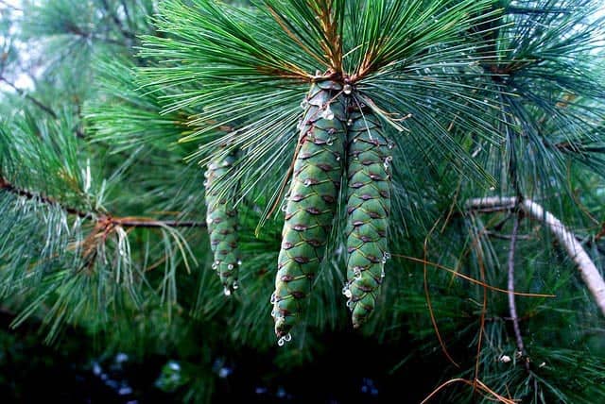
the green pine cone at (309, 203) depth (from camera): 47.9cm
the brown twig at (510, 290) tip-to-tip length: 11.9cm
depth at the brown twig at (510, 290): 69.1cm
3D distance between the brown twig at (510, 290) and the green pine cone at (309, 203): 27.0cm
